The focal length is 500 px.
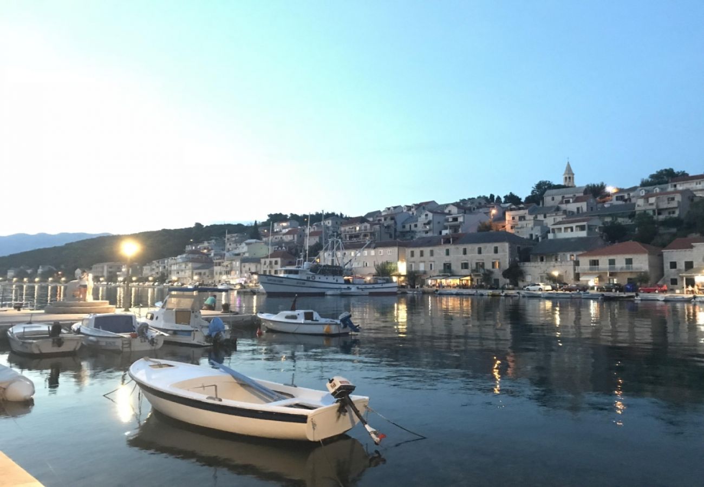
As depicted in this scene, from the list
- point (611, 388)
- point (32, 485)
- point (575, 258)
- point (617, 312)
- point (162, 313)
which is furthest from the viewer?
point (575, 258)

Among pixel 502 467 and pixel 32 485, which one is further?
pixel 502 467

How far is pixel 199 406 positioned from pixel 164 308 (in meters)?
14.4

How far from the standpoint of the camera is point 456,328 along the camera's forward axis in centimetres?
2934

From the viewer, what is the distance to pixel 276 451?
888cm

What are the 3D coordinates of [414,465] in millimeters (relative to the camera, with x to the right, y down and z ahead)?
(1043, 3738, 8336)

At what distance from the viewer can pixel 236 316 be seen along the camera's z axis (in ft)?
98.3

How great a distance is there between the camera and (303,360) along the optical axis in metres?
18.8

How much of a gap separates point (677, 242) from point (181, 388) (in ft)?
229

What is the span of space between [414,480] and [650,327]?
2705 centimetres

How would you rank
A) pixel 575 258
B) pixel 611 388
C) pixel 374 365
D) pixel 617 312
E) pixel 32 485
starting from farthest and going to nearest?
pixel 575 258 → pixel 617 312 → pixel 374 365 → pixel 611 388 → pixel 32 485

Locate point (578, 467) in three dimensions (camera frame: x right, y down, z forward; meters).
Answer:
(3.78, 3.74, 8.29)

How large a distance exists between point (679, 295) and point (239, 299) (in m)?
55.7

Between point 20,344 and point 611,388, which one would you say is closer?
point 611,388

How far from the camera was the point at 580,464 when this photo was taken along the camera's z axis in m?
8.41

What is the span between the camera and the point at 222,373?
1084cm

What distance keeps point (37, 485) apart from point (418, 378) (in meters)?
11.1

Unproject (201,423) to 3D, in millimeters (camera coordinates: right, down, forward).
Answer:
(-2953, 3549, 9742)

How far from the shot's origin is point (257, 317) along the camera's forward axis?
3088 cm

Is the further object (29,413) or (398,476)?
(29,413)

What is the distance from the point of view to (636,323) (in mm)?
31797

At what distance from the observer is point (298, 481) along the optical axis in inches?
306

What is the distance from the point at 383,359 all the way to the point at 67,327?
15.0 m
